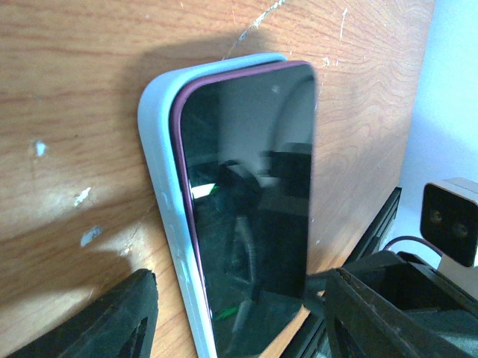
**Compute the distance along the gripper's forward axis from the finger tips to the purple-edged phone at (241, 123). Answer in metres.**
0.025 m

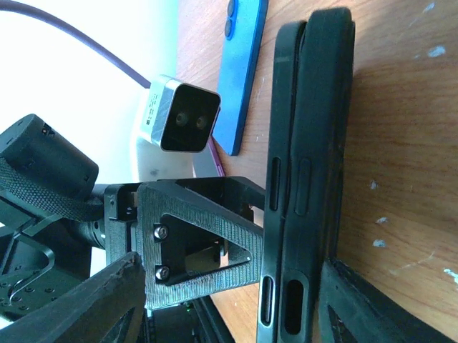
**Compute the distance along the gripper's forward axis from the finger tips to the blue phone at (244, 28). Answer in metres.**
0.204 m

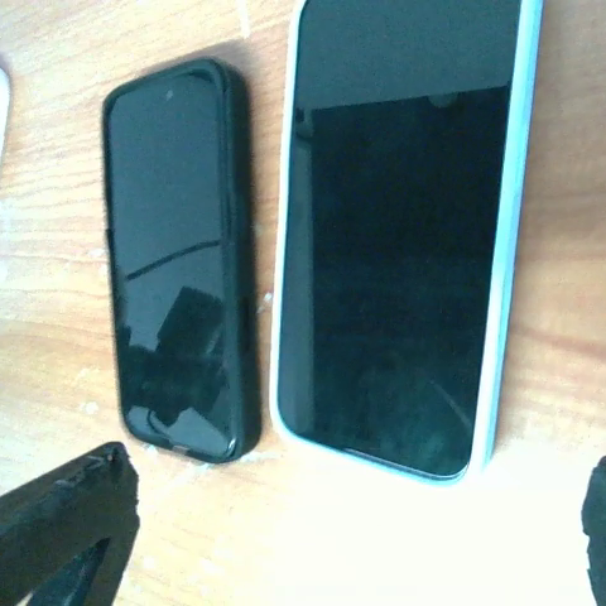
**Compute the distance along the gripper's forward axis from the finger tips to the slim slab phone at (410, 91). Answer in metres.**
0.079 m

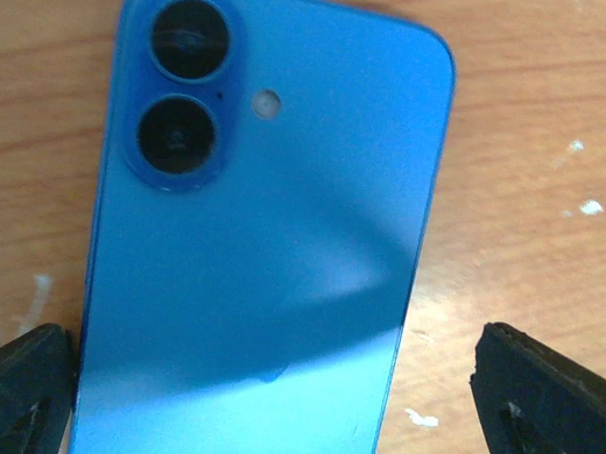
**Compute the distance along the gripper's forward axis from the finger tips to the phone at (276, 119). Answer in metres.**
0.016 m

